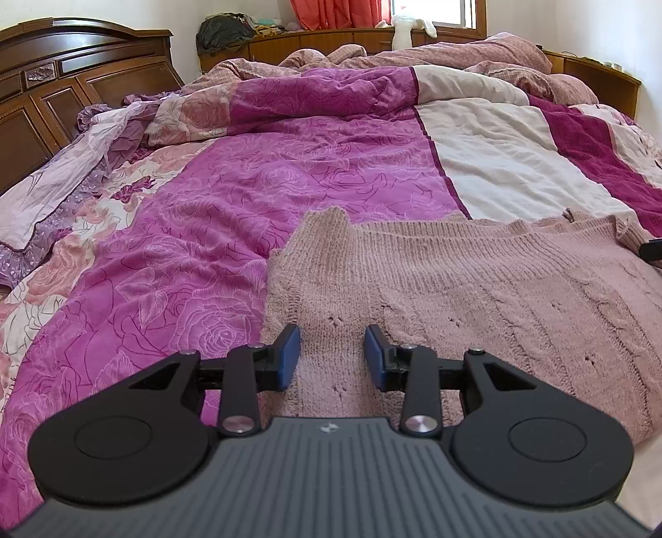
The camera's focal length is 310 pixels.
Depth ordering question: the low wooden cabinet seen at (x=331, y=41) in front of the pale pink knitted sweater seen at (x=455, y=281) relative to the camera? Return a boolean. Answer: False
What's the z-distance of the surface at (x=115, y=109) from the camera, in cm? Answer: About 93.2 centimeters.
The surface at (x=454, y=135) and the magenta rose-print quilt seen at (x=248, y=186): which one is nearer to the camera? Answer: The magenta rose-print quilt seen at (x=248, y=186).
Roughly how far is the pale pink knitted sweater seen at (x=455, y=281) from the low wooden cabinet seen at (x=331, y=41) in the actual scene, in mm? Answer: About 2237 millimeters.
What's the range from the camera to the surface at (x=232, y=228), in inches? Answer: About 11.4 inches.
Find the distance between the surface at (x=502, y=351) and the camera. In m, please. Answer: About 0.144 meters.
